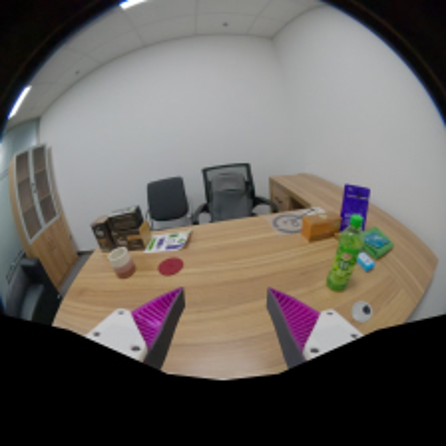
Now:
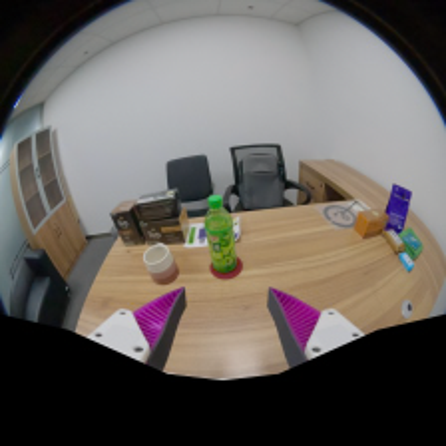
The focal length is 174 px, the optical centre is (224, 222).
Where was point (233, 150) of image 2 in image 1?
[205, 171]
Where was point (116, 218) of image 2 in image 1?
[95, 228]
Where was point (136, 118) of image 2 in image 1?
[121, 142]
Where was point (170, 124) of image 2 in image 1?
[150, 148]
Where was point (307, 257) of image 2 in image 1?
[242, 259]
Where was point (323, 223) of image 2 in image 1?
[269, 231]
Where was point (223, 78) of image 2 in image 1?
[198, 103]
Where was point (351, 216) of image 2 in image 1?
[301, 222]
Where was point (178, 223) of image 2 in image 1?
[138, 232]
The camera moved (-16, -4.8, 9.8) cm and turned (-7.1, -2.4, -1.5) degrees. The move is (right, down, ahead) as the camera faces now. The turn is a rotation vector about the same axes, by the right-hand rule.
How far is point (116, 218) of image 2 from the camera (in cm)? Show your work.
In image 1: (95, 228)
Lens distortion: too large to triangulate
Depth by eye ≈ 51.9 cm
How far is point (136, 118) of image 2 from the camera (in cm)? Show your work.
In image 1: (121, 142)
Lens distortion: too large to triangulate
Depth by eye ≈ 126.5 cm
